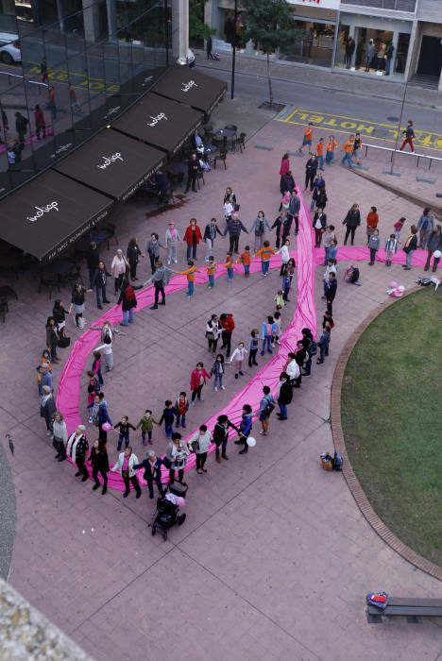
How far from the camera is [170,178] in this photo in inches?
1097

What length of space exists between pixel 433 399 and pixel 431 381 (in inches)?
31.0

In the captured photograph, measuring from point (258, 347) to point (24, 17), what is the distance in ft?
37.9

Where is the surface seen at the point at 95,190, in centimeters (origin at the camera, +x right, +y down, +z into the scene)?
(-385, -432, 2345)

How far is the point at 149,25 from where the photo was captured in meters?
28.0

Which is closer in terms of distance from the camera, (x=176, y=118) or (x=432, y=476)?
(x=432, y=476)

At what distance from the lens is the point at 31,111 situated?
21.8 meters

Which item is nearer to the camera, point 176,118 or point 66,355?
point 66,355

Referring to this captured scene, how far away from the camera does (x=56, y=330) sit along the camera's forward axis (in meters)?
19.2

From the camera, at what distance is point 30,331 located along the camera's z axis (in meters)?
20.3

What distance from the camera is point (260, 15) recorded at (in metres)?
32.7

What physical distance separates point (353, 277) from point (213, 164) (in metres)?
9.32

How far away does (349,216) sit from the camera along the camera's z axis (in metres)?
24.0

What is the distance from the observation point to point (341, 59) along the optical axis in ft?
132

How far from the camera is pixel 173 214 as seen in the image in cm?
2625

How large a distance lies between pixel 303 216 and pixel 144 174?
545 centimetres

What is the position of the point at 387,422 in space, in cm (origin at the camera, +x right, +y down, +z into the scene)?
(396, 219, 1808)

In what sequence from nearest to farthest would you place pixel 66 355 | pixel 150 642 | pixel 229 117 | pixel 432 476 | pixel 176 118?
pixel 150 642
pixel 432 476
pixel 66 355
pixel 176 118
pixel 229 117

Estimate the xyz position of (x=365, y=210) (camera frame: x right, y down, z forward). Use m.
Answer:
(5.14, -4.27, 27.03)

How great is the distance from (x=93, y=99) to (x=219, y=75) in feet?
49.8

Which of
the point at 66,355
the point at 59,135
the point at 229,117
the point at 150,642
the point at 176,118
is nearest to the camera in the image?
the point at 150,642

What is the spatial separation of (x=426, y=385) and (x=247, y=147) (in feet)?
51.0
